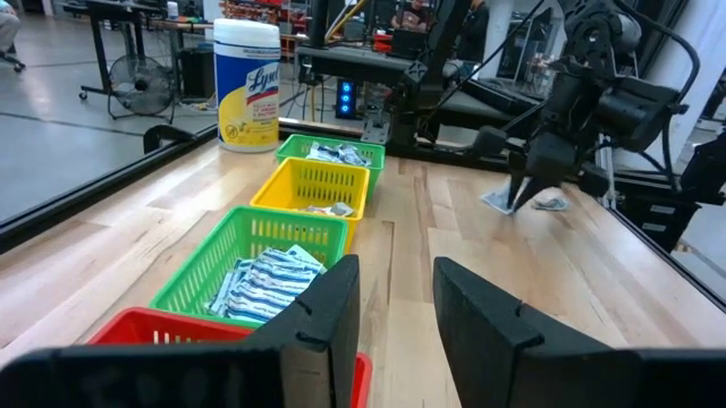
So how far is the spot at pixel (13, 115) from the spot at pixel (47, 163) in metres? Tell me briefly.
Straight line: 1.012 m.

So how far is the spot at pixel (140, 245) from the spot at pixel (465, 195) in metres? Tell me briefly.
Straight line: 0.466 m.

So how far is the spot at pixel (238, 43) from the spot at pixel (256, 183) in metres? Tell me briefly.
Straight line: 0.228 m.

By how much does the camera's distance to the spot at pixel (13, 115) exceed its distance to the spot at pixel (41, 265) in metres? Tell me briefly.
Estimated 2.318 m.

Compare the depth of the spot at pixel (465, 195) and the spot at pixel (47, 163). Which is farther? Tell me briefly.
I think the spot at pixel (47, 163).

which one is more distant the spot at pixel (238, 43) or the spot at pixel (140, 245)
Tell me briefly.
That would be the spot at pixel (238, 43).

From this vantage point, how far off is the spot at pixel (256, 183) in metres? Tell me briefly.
Approximately 0.553 m.

